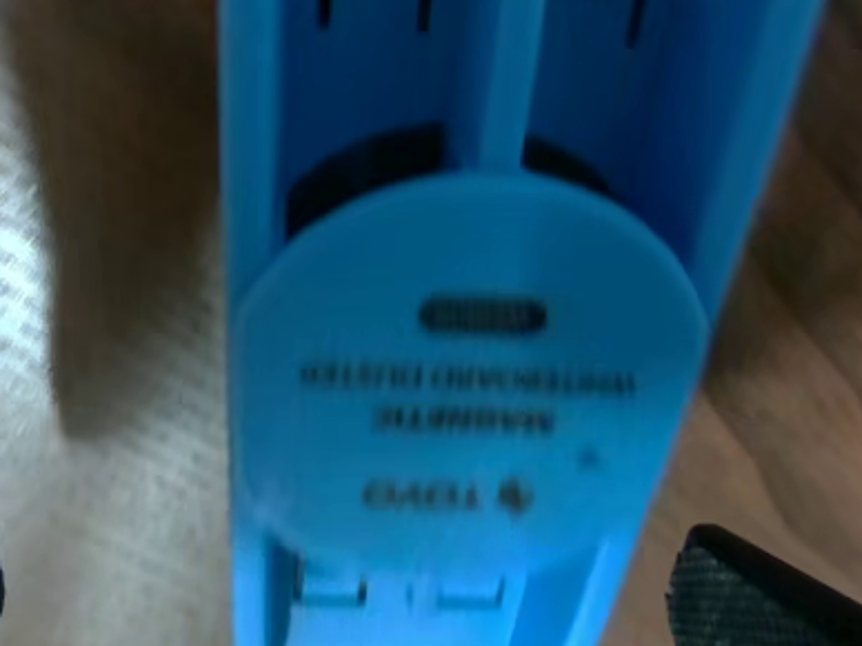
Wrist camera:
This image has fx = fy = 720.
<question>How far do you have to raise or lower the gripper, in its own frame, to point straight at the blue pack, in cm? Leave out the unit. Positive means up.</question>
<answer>6.3</answer>
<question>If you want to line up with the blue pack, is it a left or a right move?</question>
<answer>right</answer>
